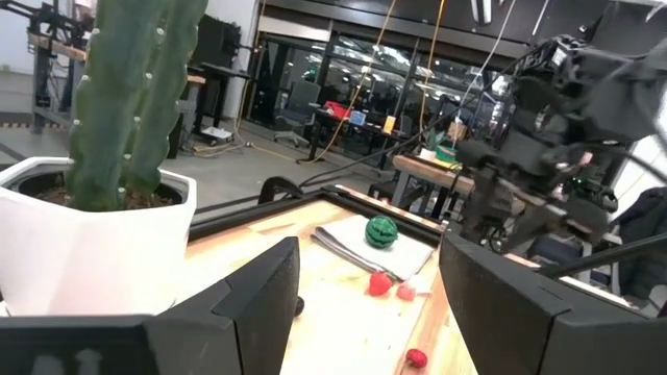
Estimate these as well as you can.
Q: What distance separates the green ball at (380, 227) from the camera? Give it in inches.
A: 24.6 in
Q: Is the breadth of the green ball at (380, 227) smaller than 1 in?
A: no
